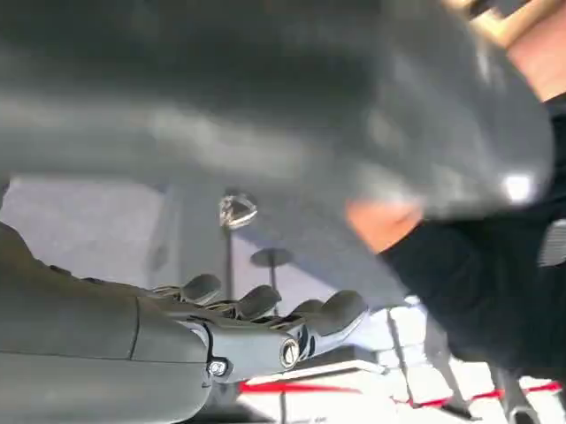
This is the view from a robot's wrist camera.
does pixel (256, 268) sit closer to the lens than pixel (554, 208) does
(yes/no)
No
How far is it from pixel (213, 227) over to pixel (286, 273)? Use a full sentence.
A straight line from pixel (213, 227) to pixel (286, 273) would be 1.50 m long.
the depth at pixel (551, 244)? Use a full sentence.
Pixel (551, 244) is at a depth of 0.65 m.
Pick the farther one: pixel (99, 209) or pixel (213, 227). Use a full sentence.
As for pixel (99, 209) and pixel (213, 227), the farther away is pixel (99, 209).
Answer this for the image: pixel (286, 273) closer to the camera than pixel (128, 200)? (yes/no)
No
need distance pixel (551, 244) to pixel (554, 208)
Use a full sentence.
Measured point to point, pixel (551, 244) and pixel (554, 208) are 0.06 m apart.
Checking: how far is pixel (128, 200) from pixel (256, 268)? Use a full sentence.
Pixel (128, 200) and pixel (256, 268) sit about 1.10 m from each other.
